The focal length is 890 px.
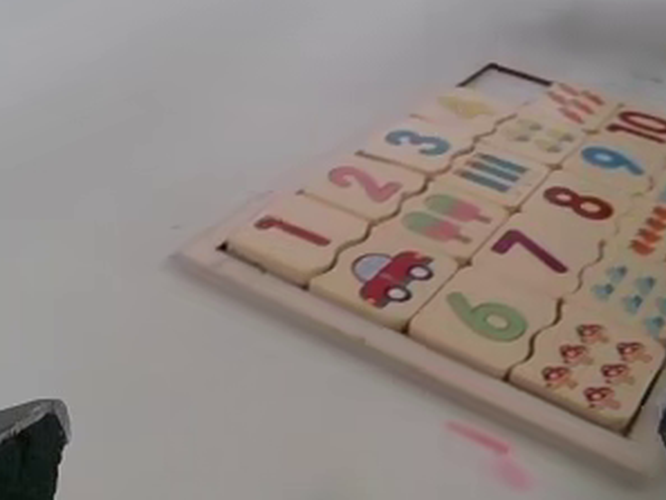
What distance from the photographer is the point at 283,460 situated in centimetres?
17.5

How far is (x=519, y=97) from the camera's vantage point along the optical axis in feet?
1.146

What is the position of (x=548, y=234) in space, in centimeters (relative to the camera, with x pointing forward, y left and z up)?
(25.6, -6.1, 0.4)

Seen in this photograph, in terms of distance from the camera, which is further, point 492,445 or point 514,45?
point 514,45

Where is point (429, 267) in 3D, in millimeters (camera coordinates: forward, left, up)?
(233, -25, -5)

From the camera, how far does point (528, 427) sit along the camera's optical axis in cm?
19.2

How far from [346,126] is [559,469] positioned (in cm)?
16.0

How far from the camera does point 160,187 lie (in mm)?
259

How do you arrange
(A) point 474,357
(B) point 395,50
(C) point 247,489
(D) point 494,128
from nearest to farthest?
(C) point 247,489 < (A) point 474,357 < (D) point 494,128 < (B) point 395,50

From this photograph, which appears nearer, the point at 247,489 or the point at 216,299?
the point at 247,489

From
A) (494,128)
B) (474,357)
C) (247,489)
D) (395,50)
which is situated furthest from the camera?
(395,50)

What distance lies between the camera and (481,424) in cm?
19.1

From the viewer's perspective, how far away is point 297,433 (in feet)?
0.597

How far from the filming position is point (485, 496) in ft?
0.570

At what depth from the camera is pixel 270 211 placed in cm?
24.8

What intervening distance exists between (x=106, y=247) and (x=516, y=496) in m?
0.121

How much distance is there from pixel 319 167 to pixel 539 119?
0.094 meters

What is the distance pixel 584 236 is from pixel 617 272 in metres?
0.018

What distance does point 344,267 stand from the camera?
0.749 feet

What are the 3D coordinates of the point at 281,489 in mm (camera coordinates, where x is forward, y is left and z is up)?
(168, 10, -47)

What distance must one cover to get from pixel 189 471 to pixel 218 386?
0.085 feet

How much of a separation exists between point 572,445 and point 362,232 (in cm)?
8.5

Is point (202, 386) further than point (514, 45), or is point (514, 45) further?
point (514, 45)
